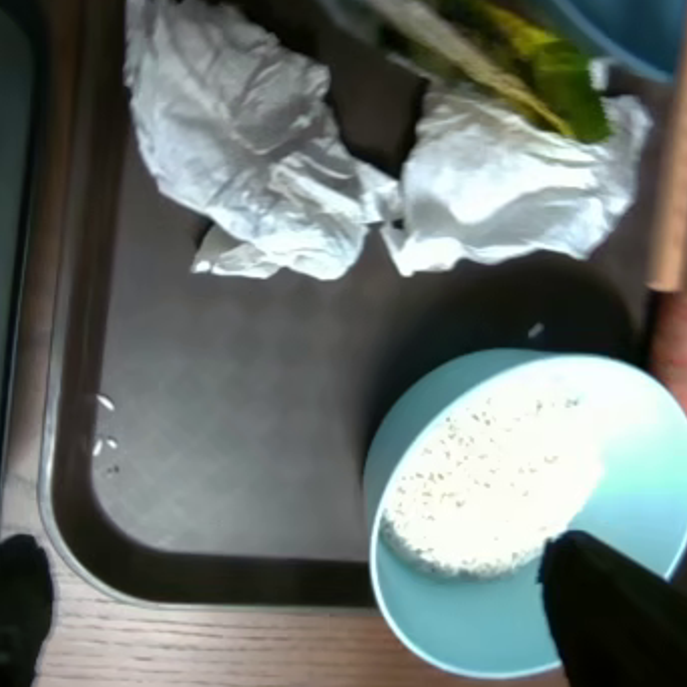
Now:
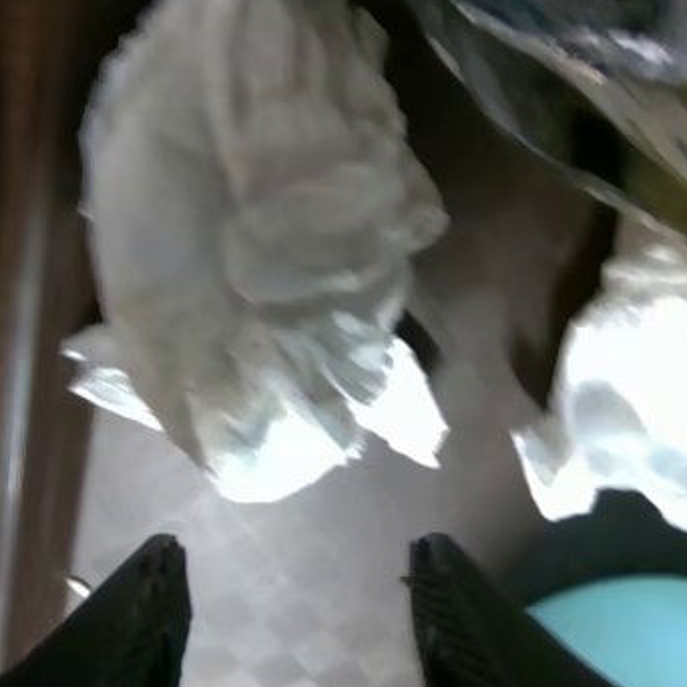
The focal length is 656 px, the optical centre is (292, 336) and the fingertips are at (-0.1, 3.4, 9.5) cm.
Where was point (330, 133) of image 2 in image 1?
[246, 64]
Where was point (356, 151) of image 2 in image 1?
[263, 64]
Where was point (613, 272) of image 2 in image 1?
[421, 127]
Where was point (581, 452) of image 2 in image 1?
[418, 232]
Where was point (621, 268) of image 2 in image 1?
[424, 123]
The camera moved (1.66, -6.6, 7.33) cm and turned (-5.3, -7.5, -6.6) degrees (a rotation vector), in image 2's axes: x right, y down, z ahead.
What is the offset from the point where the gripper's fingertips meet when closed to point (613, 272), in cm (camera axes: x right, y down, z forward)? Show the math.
In image 1: (421, 127)
Lens distortion: small
Corrected for the turn = (421, 127) rotated by (5.3, 7.5, 6.6) degrees = (548, 71)
Parallax in y = 71 − 272 = -201 px
Pixels from centre = 71 − 336 = -265 px
Depth = (focal length × move down − pixels from centre × move ahead) / parallax = (656 × (-6.6) − (-265) × 7.33) / (-201) = (-4329.6 − (-1942.45)) / (-201) = -2387.15 / (-201) = 11.9 cm
Right of the camera = (x − centre x) × depth / focal length = (613 − 292) × 11.9 / 656 = 5.8 cm
Down from the camera = (y − centre y) × depth / focal length = (272 − 336) × 11.9 / 656 = -1.2 cm
From the fingertips = (right, down, depth) − fingertips = (5.8, -1.2, 11.9) − (-0.1, 3.4, 9.5) = (5.9, -4.6, 2.4) cm
Would closing now pinch that exact spot? no
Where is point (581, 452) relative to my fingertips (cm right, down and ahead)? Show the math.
In image 1: (418, 232)
Lens distortion: small
Corrected for the turn = (418, 232) rotated by (5.3, 7.5, 6.6) degrees = (529, 185)
Parallax in y = 185 − 452 = -267 px
Pixels from centre = 185 − 336 = -151 px
Depth = (focal length × move down − pixels from centre × move ahead) / parallax = (656 × (-6.6) − (-151) × 7.33) / (-267) = (-4329.6 − (-1106.83)) / (-267) = -3222.77 / (-267) = 12.1 cm
Right of the camera = (x − centre x) × depth / focal length = (581 − 292) × 12.1 / 656 = 5.3 cm
Down from the camera = (y − centre y) × depth / focal length = (452 − 336) × 12.1 / 656 = 2.1 cm
From the fingertips = (right, down, depth) − fingertips = (5.3, 2.1, 12.1) − (-0.1, 3.4, 9.5) = (5.4, -1.3, 2.6) cm
Would closing now pinch that exact spot? no
